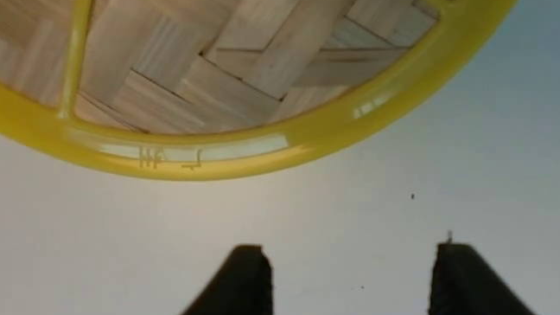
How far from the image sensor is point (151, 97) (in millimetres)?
219

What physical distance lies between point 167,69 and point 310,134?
0.044 metres

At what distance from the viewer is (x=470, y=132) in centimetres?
23.0

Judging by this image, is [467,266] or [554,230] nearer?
[467,266]

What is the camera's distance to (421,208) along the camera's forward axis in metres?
0.237

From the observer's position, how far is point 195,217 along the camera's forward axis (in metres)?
0.243

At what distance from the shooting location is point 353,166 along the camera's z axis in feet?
0.773

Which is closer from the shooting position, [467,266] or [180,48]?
[467,266]

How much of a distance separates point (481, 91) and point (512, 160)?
0.023 m

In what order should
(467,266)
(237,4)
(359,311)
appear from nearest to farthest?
(467,266) → (237,4) → (359,311)

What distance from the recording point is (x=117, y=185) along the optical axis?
9.55 inches

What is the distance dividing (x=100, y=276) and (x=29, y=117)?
2.21 inches

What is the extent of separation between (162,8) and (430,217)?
0.101 meters

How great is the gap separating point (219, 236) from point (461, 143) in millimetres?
79

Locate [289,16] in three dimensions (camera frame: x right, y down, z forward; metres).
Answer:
(0.002, -0.038, 0.206)

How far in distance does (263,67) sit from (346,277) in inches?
2.91

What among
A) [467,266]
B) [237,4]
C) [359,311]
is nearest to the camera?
[467,266]

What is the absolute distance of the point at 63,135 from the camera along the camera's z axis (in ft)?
0.743

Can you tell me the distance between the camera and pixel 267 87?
0.216m

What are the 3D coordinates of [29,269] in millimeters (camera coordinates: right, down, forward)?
(-77, 34, 252)

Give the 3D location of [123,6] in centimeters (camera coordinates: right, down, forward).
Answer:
(-4.1, -4.0, 20.8)

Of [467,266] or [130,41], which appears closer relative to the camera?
[467,266]

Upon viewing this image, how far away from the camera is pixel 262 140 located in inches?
8.77
